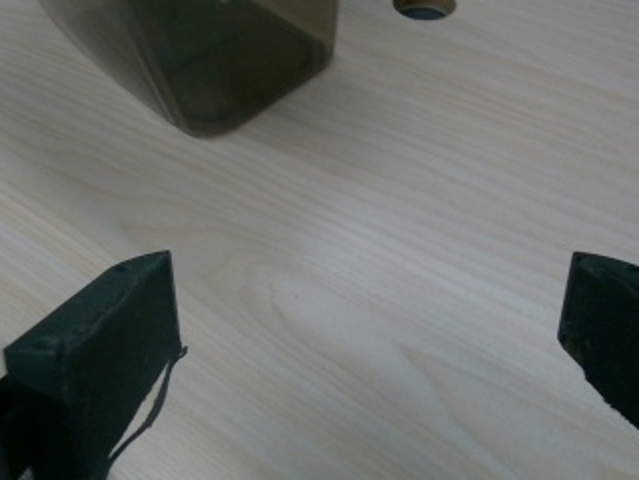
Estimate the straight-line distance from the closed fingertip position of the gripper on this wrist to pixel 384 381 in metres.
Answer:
0.092

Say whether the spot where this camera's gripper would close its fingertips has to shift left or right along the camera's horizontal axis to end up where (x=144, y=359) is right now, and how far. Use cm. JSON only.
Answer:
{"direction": "left", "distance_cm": 4.2}

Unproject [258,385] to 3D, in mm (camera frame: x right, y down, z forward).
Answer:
(-26, 62, 188)

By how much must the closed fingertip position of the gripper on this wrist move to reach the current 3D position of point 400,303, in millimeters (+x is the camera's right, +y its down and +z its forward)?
(26, 23, 92)

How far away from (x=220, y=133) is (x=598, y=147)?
0.224 metres

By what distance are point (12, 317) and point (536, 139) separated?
29.6cm

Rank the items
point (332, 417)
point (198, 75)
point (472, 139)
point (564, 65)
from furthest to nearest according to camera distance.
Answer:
point (564, 65), point (472, 139), point (198, 75), point (332, 417)

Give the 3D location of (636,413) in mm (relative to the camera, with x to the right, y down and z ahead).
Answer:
(52, 28, 69)

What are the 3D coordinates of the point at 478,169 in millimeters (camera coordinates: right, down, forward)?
(91, -40, 244)

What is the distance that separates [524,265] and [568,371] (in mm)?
52

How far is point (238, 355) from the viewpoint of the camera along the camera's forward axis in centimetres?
19.5

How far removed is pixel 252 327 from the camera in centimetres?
20.1

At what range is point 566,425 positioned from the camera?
17.2 centimetres

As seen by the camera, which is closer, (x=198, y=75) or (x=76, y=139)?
(x=198, y=75)

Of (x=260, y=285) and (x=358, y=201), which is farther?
(x=358, y=201)

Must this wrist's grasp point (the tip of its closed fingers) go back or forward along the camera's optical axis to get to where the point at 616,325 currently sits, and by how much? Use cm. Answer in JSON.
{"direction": "back", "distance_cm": 4.0}

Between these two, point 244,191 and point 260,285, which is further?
point 244,191

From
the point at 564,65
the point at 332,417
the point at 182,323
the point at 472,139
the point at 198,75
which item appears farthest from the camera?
the point at 564,65

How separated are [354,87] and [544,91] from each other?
123 millimetres

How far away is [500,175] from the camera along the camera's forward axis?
24.1 centimetres

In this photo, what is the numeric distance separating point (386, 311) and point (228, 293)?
0.249 ft

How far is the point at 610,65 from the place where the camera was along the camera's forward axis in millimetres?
288

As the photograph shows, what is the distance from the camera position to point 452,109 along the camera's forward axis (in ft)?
0.889

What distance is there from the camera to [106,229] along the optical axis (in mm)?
235

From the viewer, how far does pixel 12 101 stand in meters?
0.295

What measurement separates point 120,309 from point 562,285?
0.200 meters

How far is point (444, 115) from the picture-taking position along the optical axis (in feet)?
0.881
